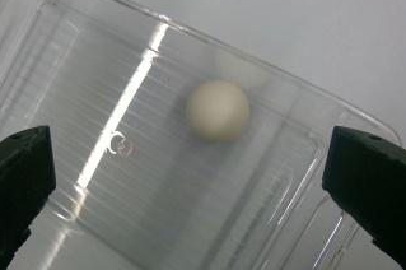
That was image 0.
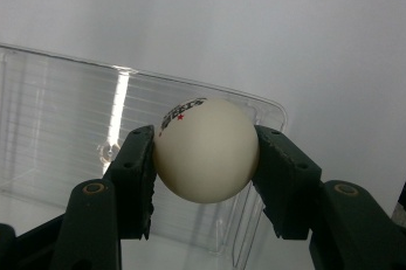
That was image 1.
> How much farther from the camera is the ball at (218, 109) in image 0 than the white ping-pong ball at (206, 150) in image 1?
92 millimeters
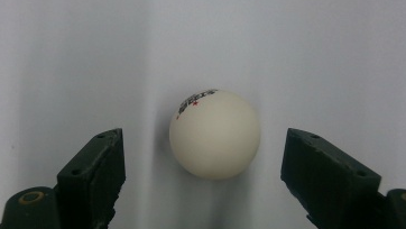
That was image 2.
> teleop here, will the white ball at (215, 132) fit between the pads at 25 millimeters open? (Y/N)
N
